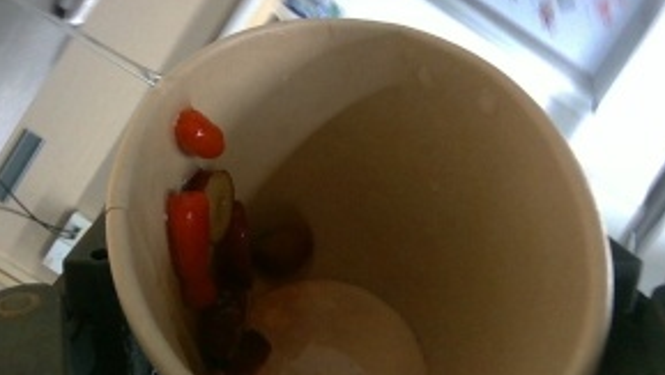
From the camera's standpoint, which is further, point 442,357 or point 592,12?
point 592,12

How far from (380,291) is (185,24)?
135.5cm

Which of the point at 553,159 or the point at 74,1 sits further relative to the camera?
the point at 74,1

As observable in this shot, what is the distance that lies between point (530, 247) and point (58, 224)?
4.844 ft

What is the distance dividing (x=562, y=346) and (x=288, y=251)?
87 millimetres

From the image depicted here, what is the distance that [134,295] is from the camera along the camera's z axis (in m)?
0.063

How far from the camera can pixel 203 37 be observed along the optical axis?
1.356m

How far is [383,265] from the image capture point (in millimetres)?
150

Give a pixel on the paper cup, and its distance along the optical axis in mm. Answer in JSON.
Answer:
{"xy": [442, 219], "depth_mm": 119}

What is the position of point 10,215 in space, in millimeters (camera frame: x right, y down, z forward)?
(-898, 78, 1311)

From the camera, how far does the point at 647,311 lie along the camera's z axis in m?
0.071

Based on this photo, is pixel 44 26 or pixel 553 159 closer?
pixel 553 159

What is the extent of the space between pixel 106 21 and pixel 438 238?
144.4 cm

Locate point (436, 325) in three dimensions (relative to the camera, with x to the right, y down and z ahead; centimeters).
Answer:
(2.6, 3.6, 13.4)

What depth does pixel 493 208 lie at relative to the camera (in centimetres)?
9.9

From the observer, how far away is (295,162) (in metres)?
0.128

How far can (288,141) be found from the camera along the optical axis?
0.393 ft

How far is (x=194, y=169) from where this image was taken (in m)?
0.094
